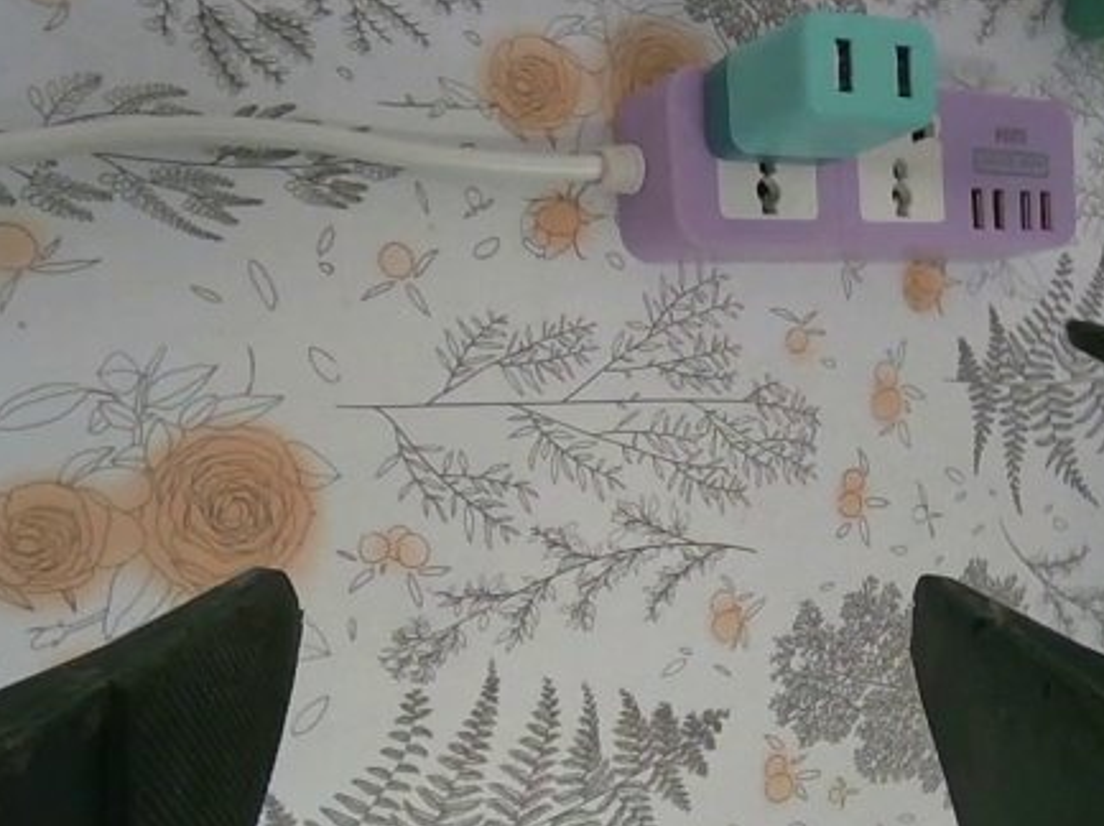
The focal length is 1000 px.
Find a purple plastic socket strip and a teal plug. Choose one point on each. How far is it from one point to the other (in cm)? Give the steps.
Purple plastic socket strip: pixel (985, 184), depth ≈ 31.7 cm
Teal plug: pixel (824, 87), depth ≈ 23.1 cm
Offset in the image plane ≈ 7.1 cm
Depth offset = 31.7 − 23.1 = 8.6 cm
Total distance = √(offset in the image plane² + depth offset²) = √(7.1² + 8.6²) = 11.2 cm
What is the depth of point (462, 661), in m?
0.278
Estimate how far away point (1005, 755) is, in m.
0.114
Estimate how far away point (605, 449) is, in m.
0.295
